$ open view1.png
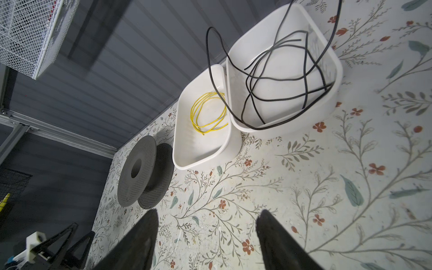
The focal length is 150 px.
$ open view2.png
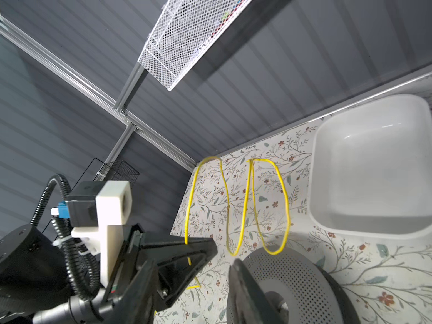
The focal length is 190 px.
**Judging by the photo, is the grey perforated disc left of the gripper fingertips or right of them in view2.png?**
Right.

